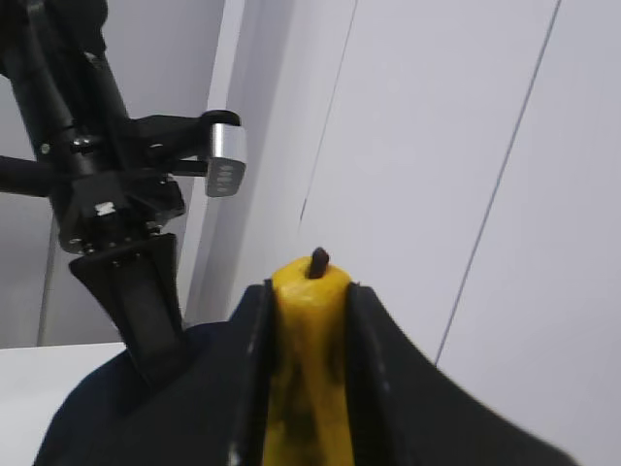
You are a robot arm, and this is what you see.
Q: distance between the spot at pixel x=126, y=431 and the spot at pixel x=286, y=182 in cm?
About 90.7cm.

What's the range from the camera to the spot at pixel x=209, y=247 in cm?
About 127.3cm.

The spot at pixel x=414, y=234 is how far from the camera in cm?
About 67.5cm.

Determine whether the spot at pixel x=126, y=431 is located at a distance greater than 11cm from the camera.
No.

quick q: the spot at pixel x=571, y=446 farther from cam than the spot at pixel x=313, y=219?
No.

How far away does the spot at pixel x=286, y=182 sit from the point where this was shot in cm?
About 96.4cm.

